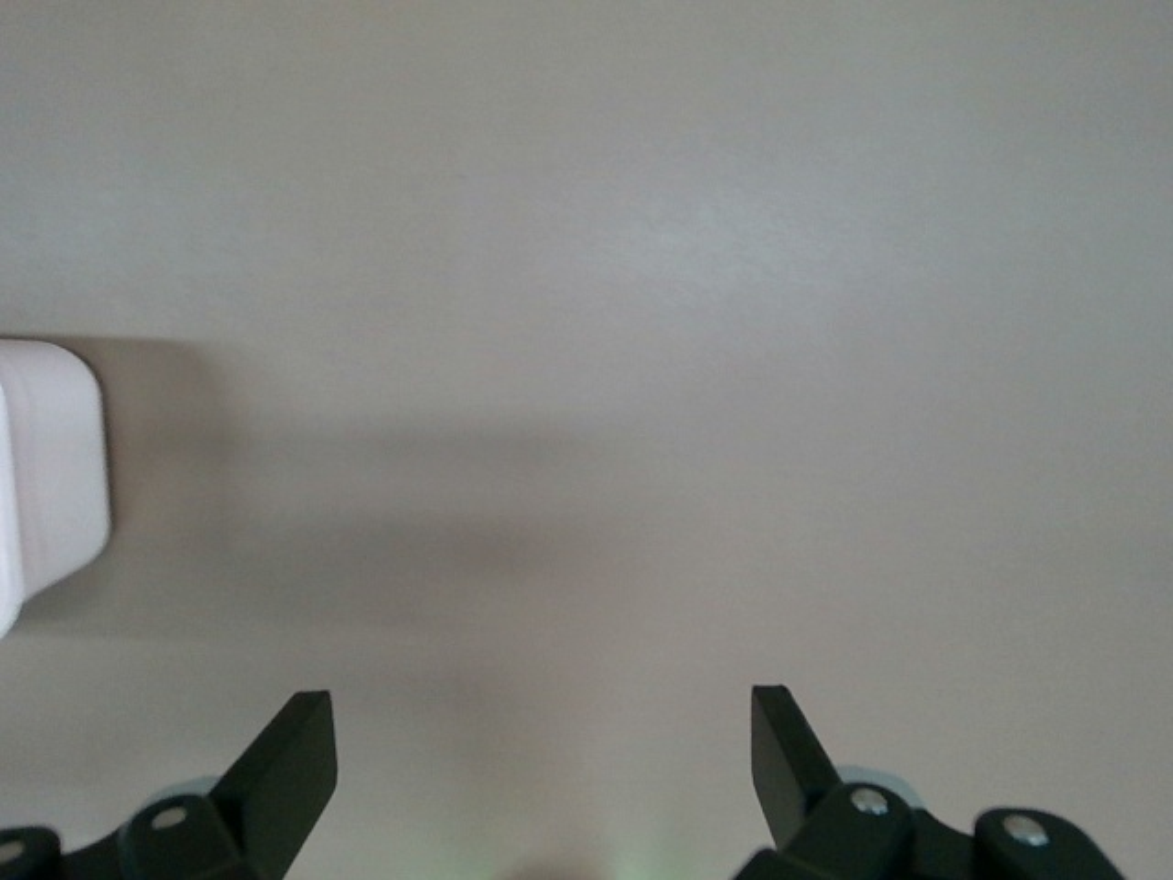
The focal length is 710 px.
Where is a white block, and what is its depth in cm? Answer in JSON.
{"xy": [46, 486], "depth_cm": 51.7}
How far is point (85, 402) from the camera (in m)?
0.57
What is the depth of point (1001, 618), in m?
0.61
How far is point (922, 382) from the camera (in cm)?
57.5
